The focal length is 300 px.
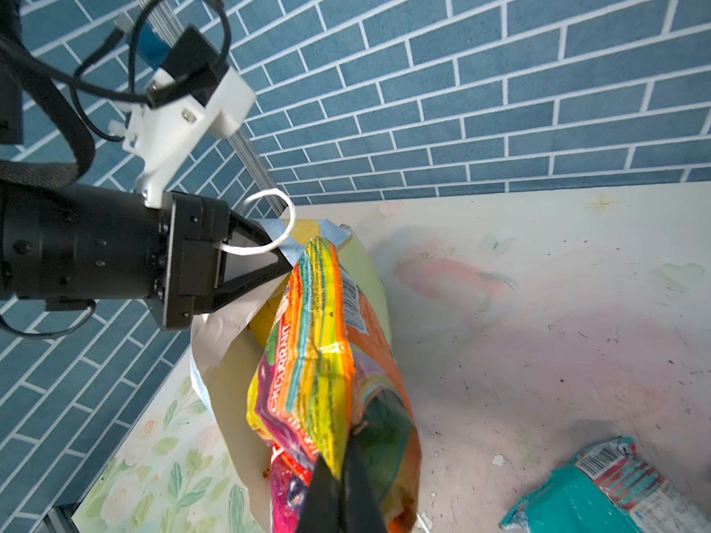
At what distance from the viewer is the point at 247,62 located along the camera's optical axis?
58.6 centimetres

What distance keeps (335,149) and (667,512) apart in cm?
64.5

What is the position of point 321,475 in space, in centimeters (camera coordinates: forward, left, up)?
(7.3, 0.9, -4.9)

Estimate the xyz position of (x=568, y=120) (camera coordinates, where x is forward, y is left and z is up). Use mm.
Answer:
(458, -301, 195)

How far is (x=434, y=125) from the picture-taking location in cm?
53.6

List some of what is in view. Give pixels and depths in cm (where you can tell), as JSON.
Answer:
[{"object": "multicolour packet", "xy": [317, 360], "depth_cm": 8.8}, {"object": "white cord handle", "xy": [271, 221]}]

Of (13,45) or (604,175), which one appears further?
(604,175)

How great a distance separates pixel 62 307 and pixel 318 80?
0.54 m

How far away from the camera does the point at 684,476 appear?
0.26 m

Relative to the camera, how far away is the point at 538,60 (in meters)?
0.42

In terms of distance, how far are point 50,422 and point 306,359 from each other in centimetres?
64.7

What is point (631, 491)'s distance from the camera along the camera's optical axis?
0.773 ft

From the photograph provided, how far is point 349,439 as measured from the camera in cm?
8.5

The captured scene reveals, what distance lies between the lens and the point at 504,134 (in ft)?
1.65

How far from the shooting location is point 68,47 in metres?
0.46

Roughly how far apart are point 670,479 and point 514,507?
130mm

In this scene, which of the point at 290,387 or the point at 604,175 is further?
the point at 604,175

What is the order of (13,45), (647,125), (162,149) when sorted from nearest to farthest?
(13,45)
(162,149)
(647,125)
